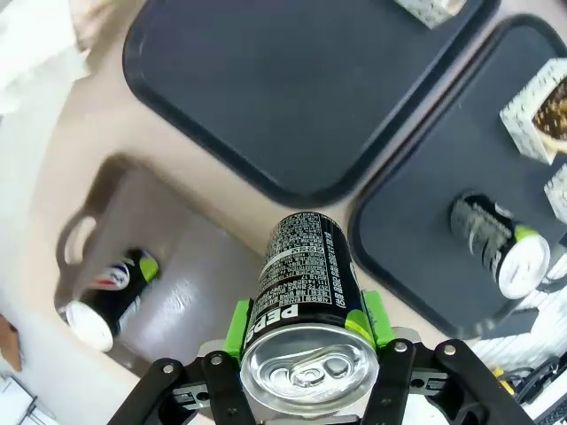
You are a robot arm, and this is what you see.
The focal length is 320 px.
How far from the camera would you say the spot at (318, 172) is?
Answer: Approximately 297 mm.
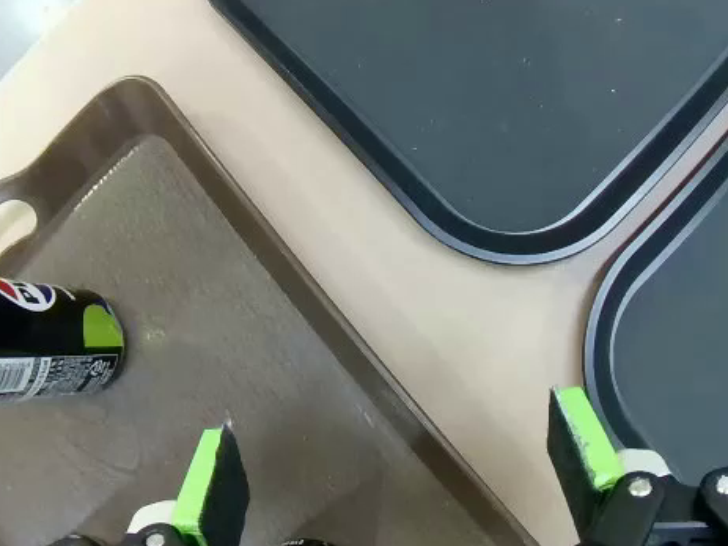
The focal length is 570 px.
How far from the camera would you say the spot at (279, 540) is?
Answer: Approximately 244 mm.
